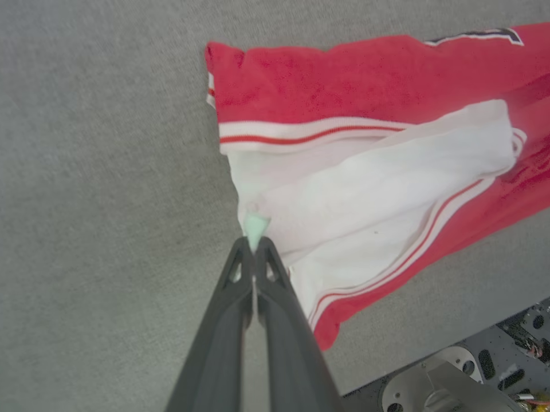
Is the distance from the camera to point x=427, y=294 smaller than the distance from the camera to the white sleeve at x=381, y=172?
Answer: No
